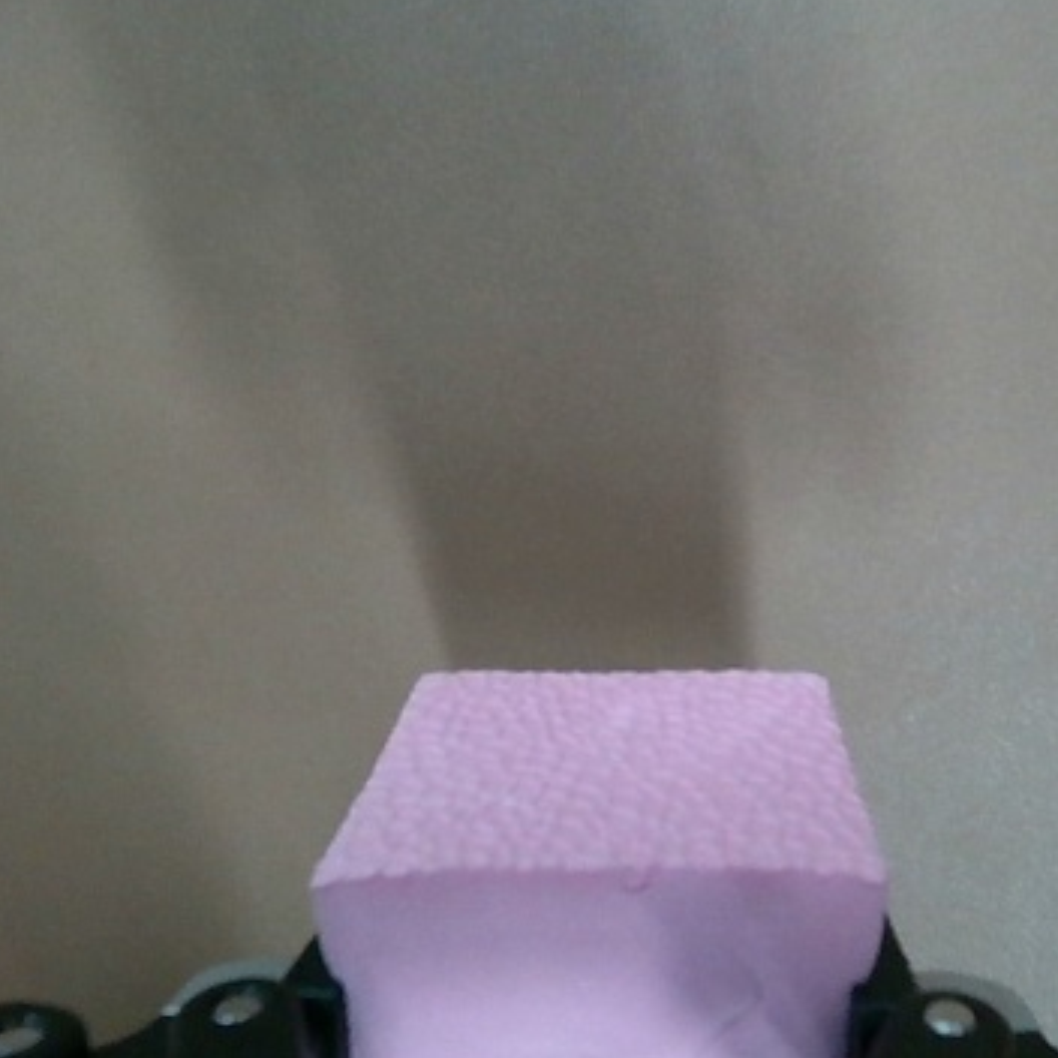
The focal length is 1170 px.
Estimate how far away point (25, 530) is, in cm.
25.2
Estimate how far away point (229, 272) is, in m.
0.236
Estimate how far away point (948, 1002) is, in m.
0.117
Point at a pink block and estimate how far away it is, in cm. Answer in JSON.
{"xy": [602, 885], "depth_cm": 11.8}
